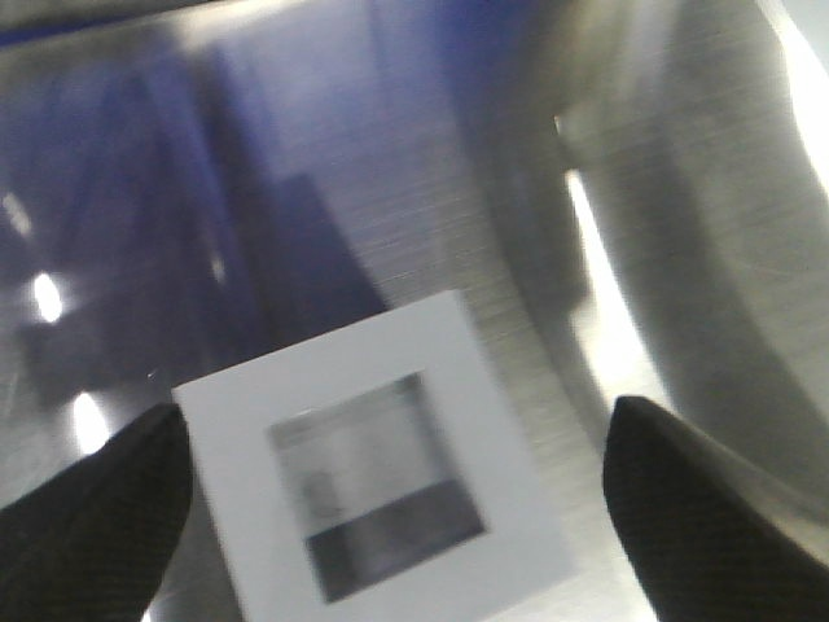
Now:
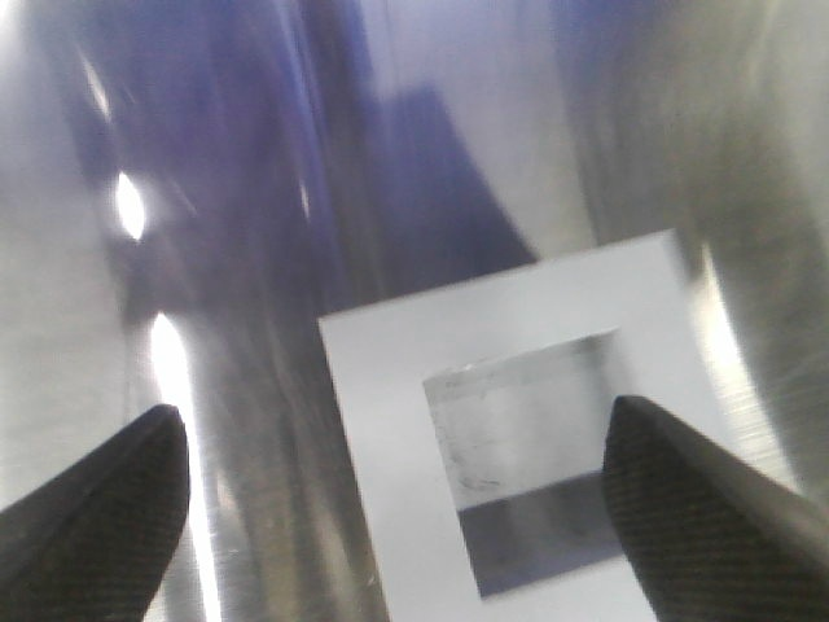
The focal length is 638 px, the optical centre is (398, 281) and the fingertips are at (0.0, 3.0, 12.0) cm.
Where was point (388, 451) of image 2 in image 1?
[241, 493]
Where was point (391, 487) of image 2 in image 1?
[246, 524]
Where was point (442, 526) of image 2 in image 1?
[290, 553]
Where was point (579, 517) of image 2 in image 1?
[409, 529]
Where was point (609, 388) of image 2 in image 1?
[427, 419]
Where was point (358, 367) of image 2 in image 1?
[212, 423]
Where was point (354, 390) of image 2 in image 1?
[211, 443]
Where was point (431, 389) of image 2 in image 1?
[278, 434]
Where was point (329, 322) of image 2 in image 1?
[187, 388]
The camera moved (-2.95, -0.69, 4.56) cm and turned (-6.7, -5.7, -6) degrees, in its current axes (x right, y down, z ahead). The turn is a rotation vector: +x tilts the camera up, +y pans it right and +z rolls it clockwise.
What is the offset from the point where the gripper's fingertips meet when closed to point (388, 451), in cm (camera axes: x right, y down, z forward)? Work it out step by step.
Match in image 1: (241, 493)
Lens distortion: small
Corrected for the turn = (241, 493) rotated by (6.7, 5.7, 6) degrees = (294, 396)
Shift in x = 294 − 388 = -94 px
Pixels from centre = 294 − 398 = -104 px
Depth = (focal length × move right − pixels from centre × move ahead) / shift = (638 × (-2.95) − (-104) × 4.56) / (-94) = (-1882.1 − (-474.24)) / (-94) = -1407.86 / (-94) = 15.0 cm
Right of the camera = (x − centre x) × depth / focal length = (388 − 398) × 15.0 / 638 = -0.2 cm
Down from the camera = (y − centre y) × depth / focal length = (451 − 281) × 15.0 / 638 = 4.0 cm
From the fingertips = (right, down, depth) − fingertips = (-0.2, 4.0, 15.0) − (0.0, 3.0, 12.0) = (-0.2, 1.0, 3.0) cm
Is that point where the fingertips would close? no
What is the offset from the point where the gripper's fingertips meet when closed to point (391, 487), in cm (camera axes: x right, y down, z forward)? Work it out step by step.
Match in image 1: (246, 524)
Lens distortion: small
Corrected for the turn = (246, 524) rotated by (6.7, 5.7, 6) degrees = (296, 425)
Shift in x = 296 − 391 = -95 px
Pixels from centre = 296 − 398 = -102 px
Depth = (focal length × move right − pixels from centre × move ahead) / shift = (638 × (-2.95) − (-102) × 4.56) / (-95) = (-1882.1 − (-465.12)) / (-95) = -1416.98 / (-95) = 14.9 cm
Right of the camera = (x − centre x) × depth / focal length = (391 − 398) × 14.9 / 638 = -0.2 cm
Down from the camera = (y − centre y) × depth / focal length = (487 − 281) × 14.9 / 638 = 4.8 cm
From the fingertips = (right, down, depth) − fingertips = (-0.2, 4.8, 14.9) − (0.0, 3.0, 12.0) = (-0.2, 1.8, 2.9) cm
Is that point where the fingertips would close? no
